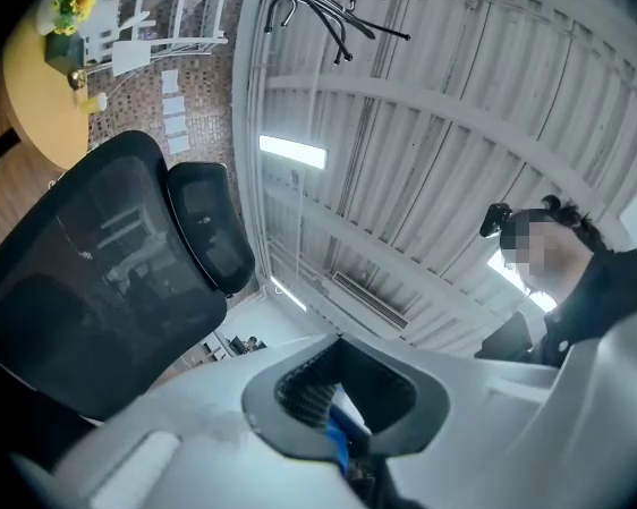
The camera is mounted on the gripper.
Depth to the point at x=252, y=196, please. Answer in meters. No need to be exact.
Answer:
Roughly 2.9 m.
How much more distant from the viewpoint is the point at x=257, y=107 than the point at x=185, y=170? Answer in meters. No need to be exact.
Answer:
1.6 m.
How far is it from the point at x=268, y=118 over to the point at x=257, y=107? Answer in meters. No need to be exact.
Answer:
~0.3 m
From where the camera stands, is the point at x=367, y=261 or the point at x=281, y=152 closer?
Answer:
The closer one is the point at x=281, y=152.
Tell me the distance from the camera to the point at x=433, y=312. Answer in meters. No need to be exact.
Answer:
It's roughly 2.1 m from the lens.
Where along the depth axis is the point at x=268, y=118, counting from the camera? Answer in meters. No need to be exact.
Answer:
I'd estimate 2.2 m.
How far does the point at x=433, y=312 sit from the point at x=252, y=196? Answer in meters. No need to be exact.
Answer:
roughly 3.5 m
